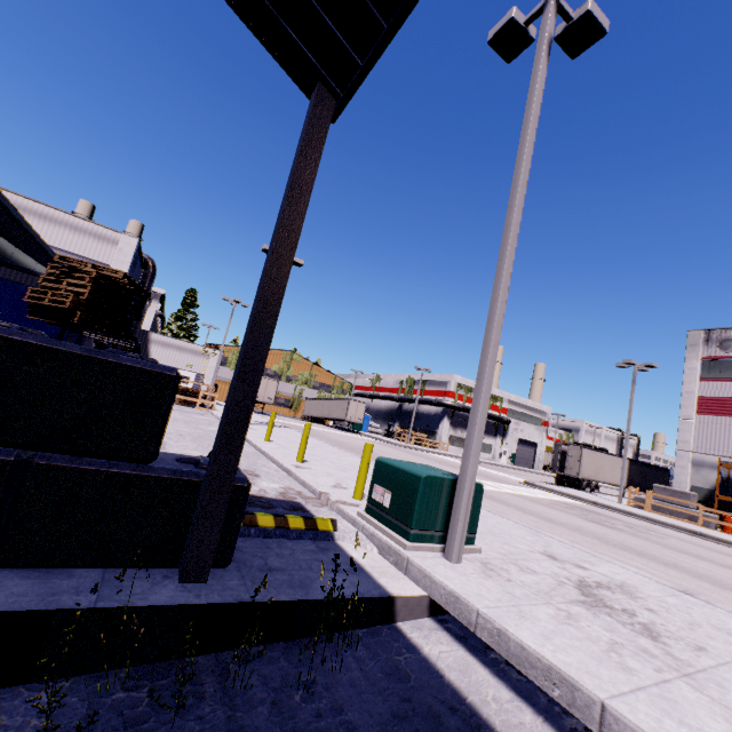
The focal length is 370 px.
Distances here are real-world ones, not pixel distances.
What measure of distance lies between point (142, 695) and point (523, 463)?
65.1 meters

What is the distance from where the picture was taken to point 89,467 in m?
3.37

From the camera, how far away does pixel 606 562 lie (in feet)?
23.6

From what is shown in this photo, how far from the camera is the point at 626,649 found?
3.68 m

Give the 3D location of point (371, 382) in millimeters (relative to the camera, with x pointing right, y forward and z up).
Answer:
(1023, 72750, -3296)

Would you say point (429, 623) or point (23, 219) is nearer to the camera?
point (429, 623)

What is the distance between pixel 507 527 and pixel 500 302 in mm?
5502

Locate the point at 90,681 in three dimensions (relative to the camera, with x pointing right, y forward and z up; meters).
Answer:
(-2.09, 2.78, -2.39)

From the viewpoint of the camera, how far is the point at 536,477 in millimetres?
41250

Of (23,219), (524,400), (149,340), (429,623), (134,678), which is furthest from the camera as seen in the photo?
(524,400)

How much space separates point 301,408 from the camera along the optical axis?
59.6 m

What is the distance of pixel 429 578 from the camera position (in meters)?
4.52

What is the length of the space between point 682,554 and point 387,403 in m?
54.4

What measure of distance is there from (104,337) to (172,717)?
5.24 metres

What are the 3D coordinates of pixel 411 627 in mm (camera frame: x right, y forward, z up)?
(516, 4184, -2987)

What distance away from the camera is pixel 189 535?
367 cm

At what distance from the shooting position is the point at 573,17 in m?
6.79

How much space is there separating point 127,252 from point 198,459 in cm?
2552

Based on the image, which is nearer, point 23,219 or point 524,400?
point 23,219

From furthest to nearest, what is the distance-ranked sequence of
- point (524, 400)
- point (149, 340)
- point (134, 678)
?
point (524, 400) > point (149, 340) > point (134, 678)

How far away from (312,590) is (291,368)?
56177 millimetres

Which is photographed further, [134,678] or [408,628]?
[408,628]

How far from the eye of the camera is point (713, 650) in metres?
4.14
